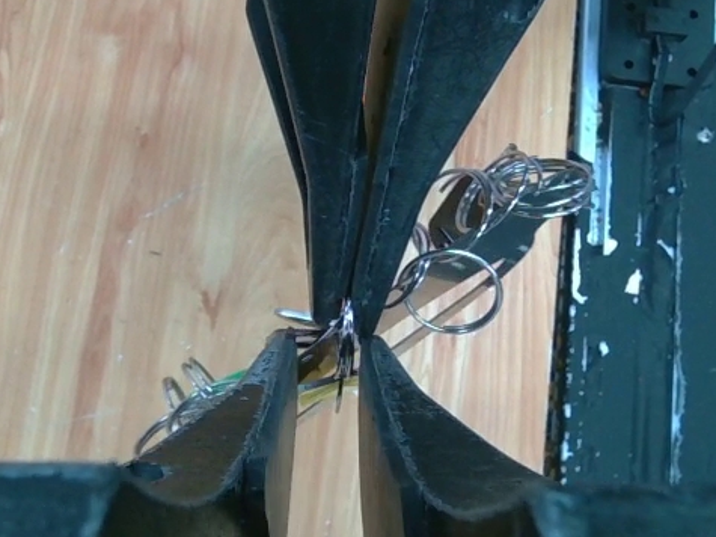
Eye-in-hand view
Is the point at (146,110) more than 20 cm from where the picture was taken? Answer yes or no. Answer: yes
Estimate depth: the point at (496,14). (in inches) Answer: approximately 3.7 in
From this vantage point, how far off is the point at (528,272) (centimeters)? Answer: approximately 39.7 cm
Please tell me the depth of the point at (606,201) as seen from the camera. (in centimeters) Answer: approximately 40.7 cm
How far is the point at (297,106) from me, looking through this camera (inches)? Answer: approximately 4.1 in
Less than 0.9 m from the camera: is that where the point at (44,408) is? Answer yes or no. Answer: yes
